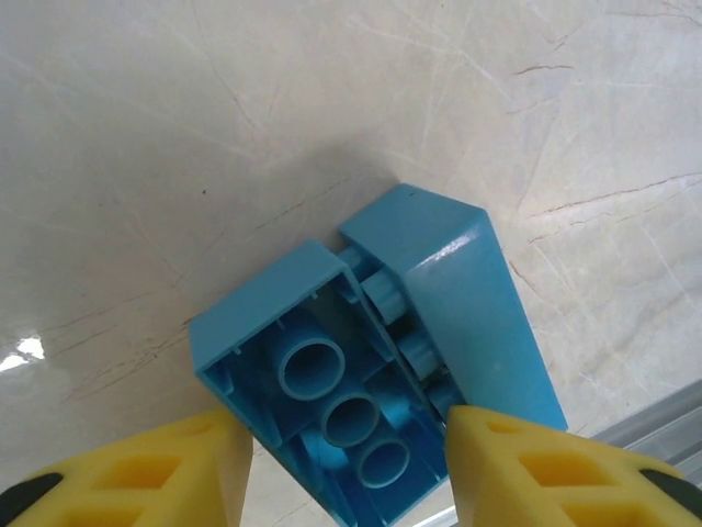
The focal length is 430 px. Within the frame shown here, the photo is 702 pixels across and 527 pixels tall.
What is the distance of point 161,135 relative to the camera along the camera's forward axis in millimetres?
80

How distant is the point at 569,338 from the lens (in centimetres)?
14.2

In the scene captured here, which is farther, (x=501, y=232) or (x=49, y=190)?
(x=501, y=232)

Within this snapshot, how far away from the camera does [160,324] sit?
0.090 m

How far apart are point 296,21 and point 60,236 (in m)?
0.060

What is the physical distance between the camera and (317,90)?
8.8cm

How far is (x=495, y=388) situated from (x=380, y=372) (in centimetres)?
2.4

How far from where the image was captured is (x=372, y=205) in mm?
98

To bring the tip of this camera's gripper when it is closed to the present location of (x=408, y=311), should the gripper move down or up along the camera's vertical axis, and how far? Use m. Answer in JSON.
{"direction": "up", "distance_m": 0.027}

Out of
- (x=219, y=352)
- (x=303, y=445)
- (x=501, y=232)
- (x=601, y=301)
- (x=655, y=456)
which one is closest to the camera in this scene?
(x=219, y=352)

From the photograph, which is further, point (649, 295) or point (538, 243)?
point (649, 295)

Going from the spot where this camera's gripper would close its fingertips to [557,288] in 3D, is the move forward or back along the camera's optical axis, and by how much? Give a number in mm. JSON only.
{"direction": "forward", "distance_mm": 40}

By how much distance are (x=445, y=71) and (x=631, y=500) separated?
0.087 meters

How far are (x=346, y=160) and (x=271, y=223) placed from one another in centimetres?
2.1

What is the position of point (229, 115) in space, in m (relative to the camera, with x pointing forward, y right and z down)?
(0.083, -0.022, -0.029)

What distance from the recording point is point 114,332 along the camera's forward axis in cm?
8.7

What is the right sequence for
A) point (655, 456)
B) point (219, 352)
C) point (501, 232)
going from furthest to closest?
point (655, 456), point (501, 232), point (219, 352)

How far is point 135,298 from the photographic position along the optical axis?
0.283 feet

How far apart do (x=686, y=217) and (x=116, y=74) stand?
0.174 metres

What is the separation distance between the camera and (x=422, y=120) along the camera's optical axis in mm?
99

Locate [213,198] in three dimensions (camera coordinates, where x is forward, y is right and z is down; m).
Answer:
(0.086, -0.026, -0.013)

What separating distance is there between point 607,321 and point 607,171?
5.3 centimetres

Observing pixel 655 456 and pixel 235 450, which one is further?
pixel 655 456

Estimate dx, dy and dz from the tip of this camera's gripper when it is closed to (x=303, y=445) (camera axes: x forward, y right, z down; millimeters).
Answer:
(-1, -10, 4)

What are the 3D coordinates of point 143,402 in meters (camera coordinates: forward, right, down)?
(0.093, -0.044, 0.030)

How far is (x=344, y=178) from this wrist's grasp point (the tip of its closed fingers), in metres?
0.054

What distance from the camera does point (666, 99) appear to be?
126mm
